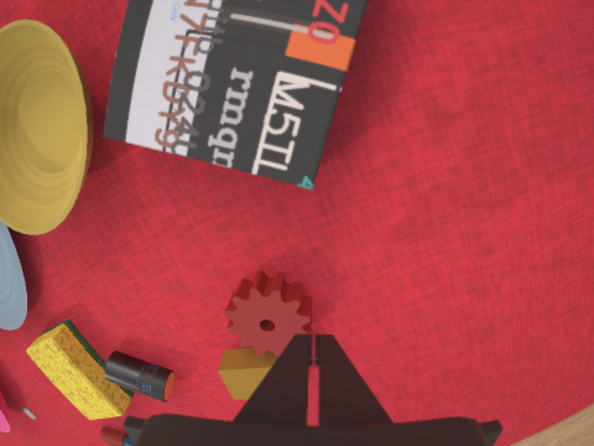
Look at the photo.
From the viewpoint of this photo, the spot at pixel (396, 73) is 5.8 inches away.
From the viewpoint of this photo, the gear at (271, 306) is 7.0 inches away.
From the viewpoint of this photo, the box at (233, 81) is 4.9 inches away.
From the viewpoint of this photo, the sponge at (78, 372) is 8.4 inches away.
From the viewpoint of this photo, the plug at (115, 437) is 10.8 inches away.
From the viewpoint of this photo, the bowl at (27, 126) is 6.6 inches away.
